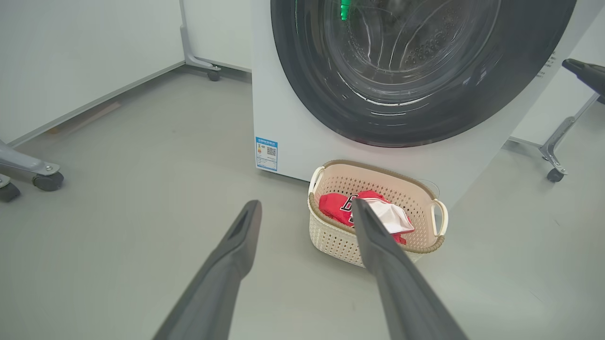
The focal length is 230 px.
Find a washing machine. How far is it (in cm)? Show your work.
Pixel: (400, 83)
Endpoints: (253, 103), (533, 103)
Apparent size = 533 - 253 = 280 px
Actual size ≈ 56.6 cm
Depth = focal length · actual size / apparent size = 230 · 56.6 / 280 = 46.5 cm
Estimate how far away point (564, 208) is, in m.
0.803
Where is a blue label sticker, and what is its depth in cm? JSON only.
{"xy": [265, 145], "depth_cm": 62.8}
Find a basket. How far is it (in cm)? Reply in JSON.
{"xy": [347, 177], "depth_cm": 59.8}
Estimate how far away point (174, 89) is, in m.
1.051
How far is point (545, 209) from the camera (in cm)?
78.4
